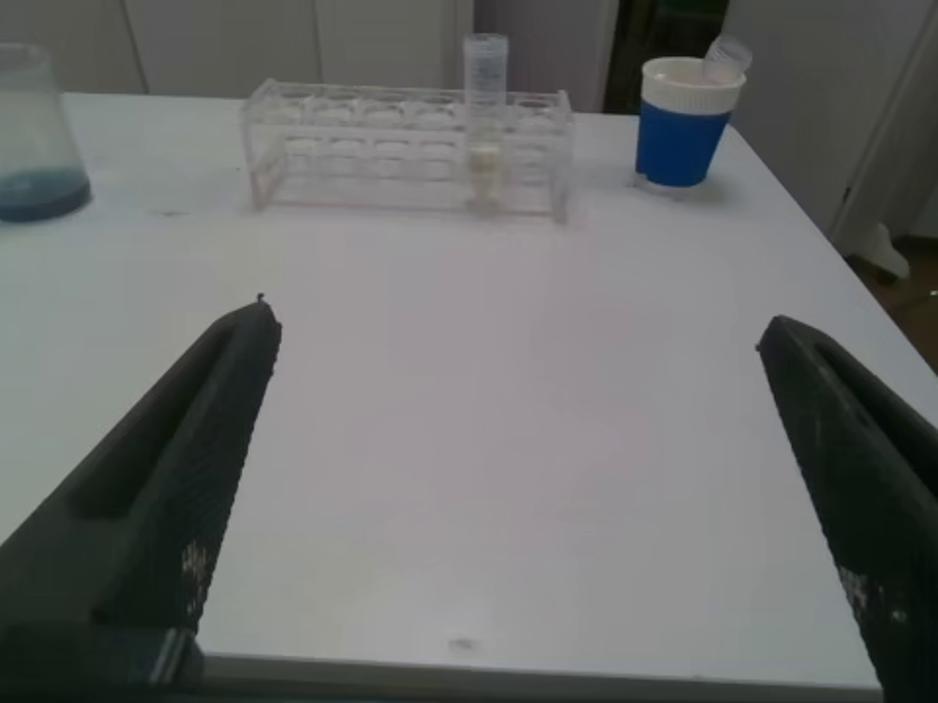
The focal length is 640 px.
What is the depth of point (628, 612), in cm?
24.2
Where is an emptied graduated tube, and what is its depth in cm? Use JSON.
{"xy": [485, 47], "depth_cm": 42.4}
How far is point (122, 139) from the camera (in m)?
0.579
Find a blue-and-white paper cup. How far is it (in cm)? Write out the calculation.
Position in the image: (686, 104)
Edge pixels: (653, 182), (699, 60)
Apparent span = √((699 − 653)² + (182 − 60)²) = 130 px
True span ≈ 9.9 cm
Depth = focal length × true span / apparent span = 640 × 9.9 / 130 = 48.7 cm
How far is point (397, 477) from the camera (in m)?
0.290
